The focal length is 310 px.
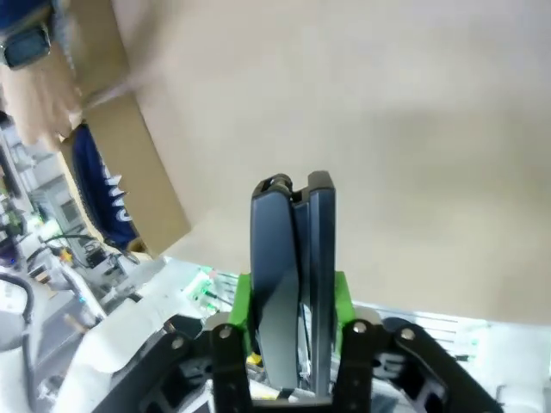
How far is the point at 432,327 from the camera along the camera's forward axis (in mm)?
485

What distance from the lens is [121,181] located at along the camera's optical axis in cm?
39.1

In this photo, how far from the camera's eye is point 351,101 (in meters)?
0.249

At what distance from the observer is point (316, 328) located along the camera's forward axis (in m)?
0.127

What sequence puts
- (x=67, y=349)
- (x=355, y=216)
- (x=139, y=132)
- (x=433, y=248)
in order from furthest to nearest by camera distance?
(x=67, y=349) → (x=139, y=132) → (x=355, y=216) → (x=433, y=248)

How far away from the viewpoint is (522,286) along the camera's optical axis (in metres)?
0.231

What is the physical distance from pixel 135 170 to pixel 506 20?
45.8 centimetres

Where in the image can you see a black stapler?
(293, 259)

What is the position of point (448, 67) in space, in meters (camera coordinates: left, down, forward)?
(-0.131, -0.110, 0.191)

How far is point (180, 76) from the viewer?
0.337 meters

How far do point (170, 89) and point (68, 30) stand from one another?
0.178 meters

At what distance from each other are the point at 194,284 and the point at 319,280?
715 mm

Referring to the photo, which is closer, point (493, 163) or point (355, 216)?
point (493, 163)

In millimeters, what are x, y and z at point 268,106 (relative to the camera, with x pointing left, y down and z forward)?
(8, -106, 297)

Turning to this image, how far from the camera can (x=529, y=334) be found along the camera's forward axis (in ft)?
1.082

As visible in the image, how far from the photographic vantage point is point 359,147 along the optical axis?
0.267 metres

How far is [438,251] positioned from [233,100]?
0.860 feet

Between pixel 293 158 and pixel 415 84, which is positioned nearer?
pixel 415 84
